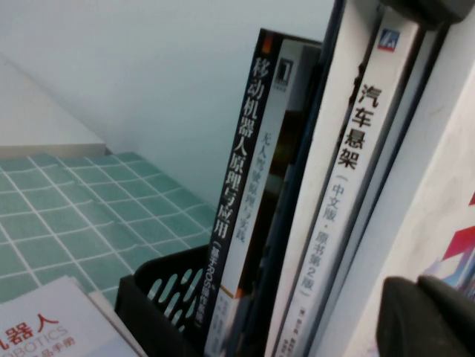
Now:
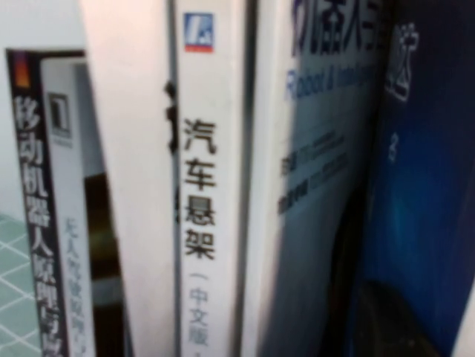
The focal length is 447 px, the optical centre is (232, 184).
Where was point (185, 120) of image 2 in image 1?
[364, 85]
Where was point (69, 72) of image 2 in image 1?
[299, 49]
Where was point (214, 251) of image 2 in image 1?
[356, 164]
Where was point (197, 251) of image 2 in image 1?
[346, 163]
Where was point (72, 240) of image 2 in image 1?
[264, 146]
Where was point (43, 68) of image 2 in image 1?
[283, 44]
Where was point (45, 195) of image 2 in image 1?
[255, 118]
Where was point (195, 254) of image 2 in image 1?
[344, 164]
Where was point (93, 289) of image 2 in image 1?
[268, 179]
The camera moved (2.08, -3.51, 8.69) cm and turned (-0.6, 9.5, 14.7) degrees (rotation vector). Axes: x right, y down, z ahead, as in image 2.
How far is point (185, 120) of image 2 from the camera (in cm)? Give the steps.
In image 1: (364, 85)
Lens distortion: small
With the camera's turn undone = (364, 85) rotated by (0.6, -9.5, -14.7) degrees = (259, 63)
Disparity in x = 259 - 185 = 74 px
Pixels from centre = 259 - 232 = 27 px
Depth = (focal length * move right - pixels from centre * move ahead) / disparity = (447 * 2.08 - 27 * 8.69) / 74 = (929.76 - 234.63) / 74 = 695.13 / 74 = 9.4 cm
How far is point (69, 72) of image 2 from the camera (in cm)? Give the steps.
In image 1: (299, 49)
Lens distortion: small
With the camera's turn undone = (299, 49) rotated by (0.6, -9.5, -14.7) degrees = (188, 41)
Disparity in x = 188 - 69 = 119 px
Pixels from centre = 188 - 232 = -44 px
Depth = (focal length * move right - pixels from centre * move ahead) / disparity = (447 * 2.08 - (-44) * 8.69) / 119 = (929.76 - (-382.36)) / 119 = 1312.12 / 119 = 11.0 cm
